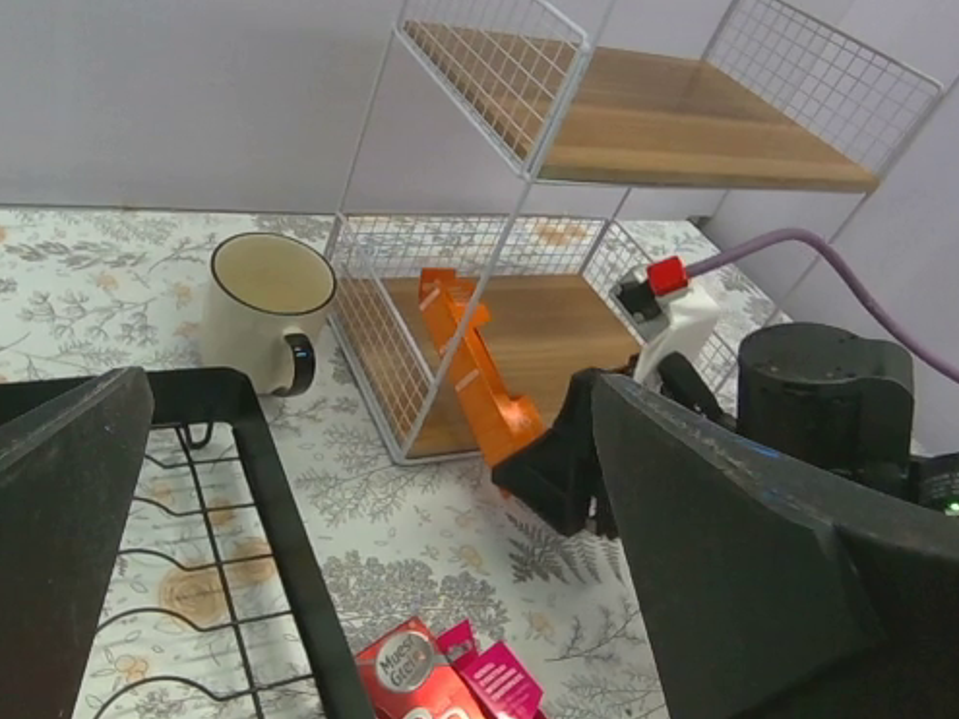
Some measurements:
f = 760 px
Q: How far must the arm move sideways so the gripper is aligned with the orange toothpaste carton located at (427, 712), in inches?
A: The TCP must translate sideways to align with the orange toothpaste carton located at (427, 712), by 1.0 inches right.
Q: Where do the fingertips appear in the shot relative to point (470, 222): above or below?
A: The fingertips appear below point (470, 222) in the shot.
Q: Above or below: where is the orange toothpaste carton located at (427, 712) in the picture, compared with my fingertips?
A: In the picture, the orange toothpaste carton located at (427, 712) is below the fingertips.
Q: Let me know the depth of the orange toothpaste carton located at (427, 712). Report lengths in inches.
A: The distance between the camera and the orange toothpaste carton located at (427, 712) comes out to 14.7 inches.
